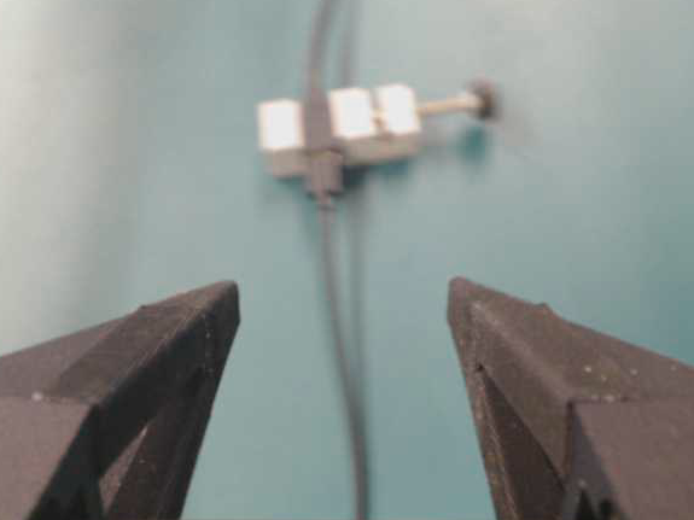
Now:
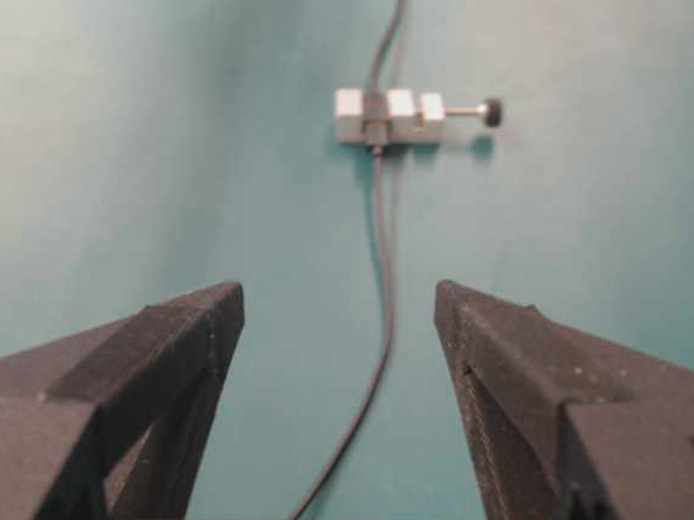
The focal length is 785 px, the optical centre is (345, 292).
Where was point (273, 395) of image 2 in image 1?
out of view
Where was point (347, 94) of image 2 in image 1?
[278, 114]
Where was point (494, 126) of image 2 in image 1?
[488, 118]
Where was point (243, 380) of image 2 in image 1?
out of view
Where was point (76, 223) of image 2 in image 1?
out of view
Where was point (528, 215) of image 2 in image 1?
[546, 258]
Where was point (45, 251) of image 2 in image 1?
out of view
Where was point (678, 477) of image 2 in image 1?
on the gripper
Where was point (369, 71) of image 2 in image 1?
[311, 44]
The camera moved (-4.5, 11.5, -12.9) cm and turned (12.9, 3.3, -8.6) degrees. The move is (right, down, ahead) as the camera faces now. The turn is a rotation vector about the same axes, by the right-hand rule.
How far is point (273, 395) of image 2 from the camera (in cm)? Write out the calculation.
Same point in image 1: out of view, so can't triangulate
Estimated depth ≈ 35.1 cm
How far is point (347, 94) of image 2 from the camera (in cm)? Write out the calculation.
Same point in image 1: (278, 114)
Lens distortion: small
Without the rotation = (278, 114) rotated by (-12.9, -3.3, 8.6) degrees = (248, 281)
Parallax in y = 281 - 94 = 187 px
Pixels from centre = 281 - 292 = -11 px
Depth = (focal length · move down - pixels from centre · move ahead) / parallax = (785 · 11.5 - (-11) · (-12.9)) / 187 = (9027.5 - 141.9) / 187 = 8885.6 / 187 = 47.5 cm
